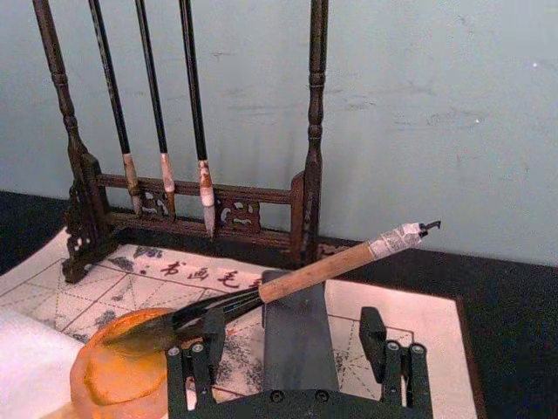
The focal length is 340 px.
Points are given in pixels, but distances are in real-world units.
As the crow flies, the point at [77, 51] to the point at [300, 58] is 308 mm.
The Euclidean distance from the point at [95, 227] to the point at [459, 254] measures 423 mm.
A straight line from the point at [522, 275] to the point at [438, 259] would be 84 mm long.
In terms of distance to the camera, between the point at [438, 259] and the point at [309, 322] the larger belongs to the point at [438, 259].
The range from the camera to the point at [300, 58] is 370 mm.
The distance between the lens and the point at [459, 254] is 403 mm.
